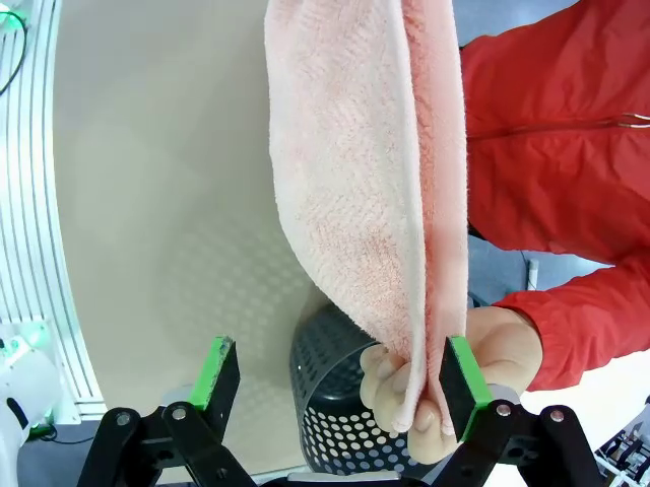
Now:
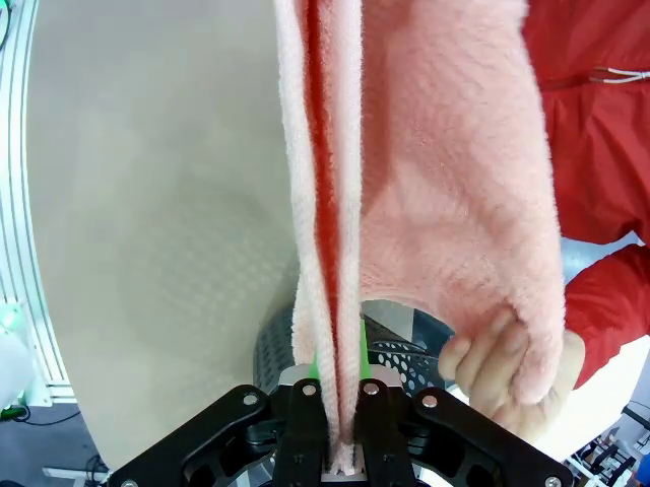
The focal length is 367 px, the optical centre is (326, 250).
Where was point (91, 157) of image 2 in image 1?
[122, 169]
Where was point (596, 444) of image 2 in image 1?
[621, 441]
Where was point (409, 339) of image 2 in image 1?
hidden
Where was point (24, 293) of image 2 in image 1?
[51, 310]
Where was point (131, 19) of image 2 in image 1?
[155, 34]
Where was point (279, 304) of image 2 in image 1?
[313, 307]
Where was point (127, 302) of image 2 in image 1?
[161, 312]
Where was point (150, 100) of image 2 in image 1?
[179, 112]
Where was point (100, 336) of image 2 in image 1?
[133, 347]
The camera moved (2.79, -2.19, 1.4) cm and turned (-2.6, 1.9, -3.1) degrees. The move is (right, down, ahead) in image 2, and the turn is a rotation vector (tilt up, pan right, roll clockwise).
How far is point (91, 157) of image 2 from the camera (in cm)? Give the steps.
Same point in image 1: (122, 169)
Lens distortion: too large to triangulate
Estimated depth ~ 41.6 cm
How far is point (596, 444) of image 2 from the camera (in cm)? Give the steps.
Same point in image 1: (621, 441)
Lens distortion: too large to triangulate
Estimated depth ~ 275.8 cm
